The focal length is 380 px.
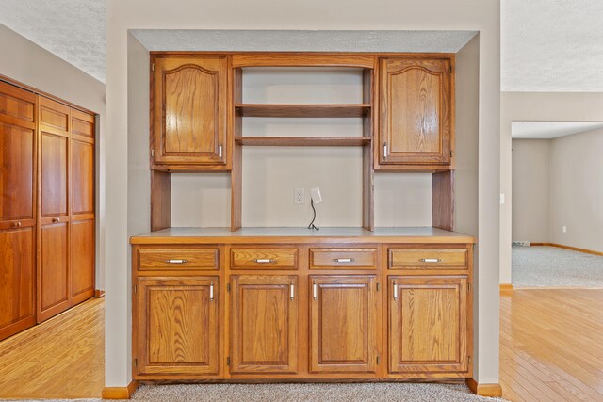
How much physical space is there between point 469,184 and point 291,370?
1.53 m

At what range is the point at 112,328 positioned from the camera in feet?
7.11

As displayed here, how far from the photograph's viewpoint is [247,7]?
216cm

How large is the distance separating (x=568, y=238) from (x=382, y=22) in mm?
8110

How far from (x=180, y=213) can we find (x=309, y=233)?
1015 millimetres

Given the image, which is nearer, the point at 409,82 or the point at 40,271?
the point at 409,82

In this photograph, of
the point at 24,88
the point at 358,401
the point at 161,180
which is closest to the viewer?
the point at 358,401

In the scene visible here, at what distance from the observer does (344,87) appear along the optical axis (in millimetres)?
2760

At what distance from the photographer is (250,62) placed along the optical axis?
7.94 feet

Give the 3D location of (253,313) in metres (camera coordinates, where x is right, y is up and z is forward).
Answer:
(-0.28, -0.66, 2.21)

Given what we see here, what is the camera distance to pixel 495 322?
219 cm

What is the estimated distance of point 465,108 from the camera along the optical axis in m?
2.33

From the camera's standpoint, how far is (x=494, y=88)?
2.19 meters

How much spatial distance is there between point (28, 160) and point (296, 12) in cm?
271

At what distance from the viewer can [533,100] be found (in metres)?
4.82

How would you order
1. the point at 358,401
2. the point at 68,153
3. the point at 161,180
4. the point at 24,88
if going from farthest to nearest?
the point at 68,153 > the point at 24,88 > the point at 161,180 > the point at 358,401

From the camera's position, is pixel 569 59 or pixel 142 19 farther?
pixel 569 59

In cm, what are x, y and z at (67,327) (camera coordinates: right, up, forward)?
(-209, -113, 338)

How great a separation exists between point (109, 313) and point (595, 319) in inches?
163

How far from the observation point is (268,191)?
280 centimetres

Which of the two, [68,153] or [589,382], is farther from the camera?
[68,153]

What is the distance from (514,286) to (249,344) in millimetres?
3996

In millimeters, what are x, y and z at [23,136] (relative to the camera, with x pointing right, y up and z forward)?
(-2376, 555, 3236)
